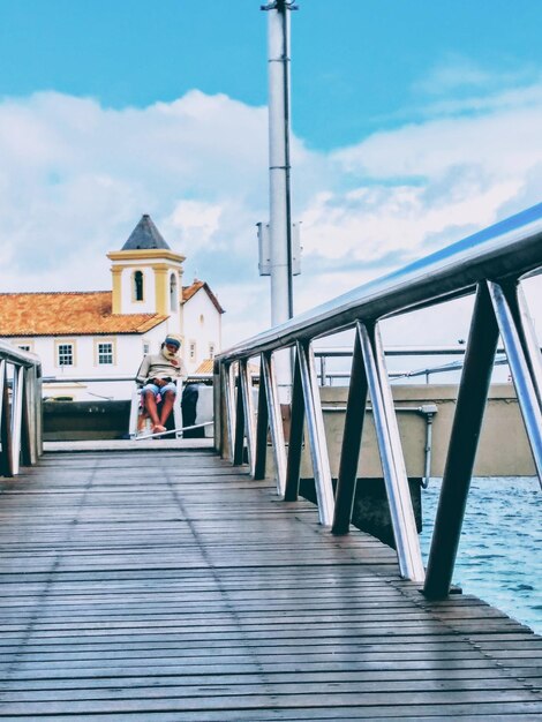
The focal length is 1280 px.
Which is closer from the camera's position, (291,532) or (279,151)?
(291,532)

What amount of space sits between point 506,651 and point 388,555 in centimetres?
151

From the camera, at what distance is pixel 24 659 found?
288 centimetres

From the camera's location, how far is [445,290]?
318cm

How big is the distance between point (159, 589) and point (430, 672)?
137cm

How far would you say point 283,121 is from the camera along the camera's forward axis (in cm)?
1287

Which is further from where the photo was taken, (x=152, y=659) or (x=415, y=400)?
(x=415, y=400)

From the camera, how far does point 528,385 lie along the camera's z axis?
265cm

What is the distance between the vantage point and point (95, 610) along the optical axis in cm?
348

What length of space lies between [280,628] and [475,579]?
6.29 meters

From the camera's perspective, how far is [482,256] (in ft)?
9.17

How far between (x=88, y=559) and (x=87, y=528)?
968mm

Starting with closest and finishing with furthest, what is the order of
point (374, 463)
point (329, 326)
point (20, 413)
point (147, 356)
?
point (329, 326) < point (20, 413) < point (374, 463) < point (147, 356)

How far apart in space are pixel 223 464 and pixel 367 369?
17.9 ft

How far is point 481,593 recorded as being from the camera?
8.78m

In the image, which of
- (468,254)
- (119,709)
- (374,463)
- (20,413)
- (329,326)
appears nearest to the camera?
(119,709)

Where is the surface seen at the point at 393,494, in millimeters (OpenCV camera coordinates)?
(370, 401, 3852)

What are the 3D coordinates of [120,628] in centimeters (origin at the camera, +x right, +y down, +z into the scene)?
(-38, 67, 322)

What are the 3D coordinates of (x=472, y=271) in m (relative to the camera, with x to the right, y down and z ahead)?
(0.45, -0.20, 2.89)

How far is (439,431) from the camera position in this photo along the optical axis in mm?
11906

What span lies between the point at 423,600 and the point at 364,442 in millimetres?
8084

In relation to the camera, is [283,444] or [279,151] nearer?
[283,444]

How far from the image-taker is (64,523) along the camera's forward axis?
5676mm
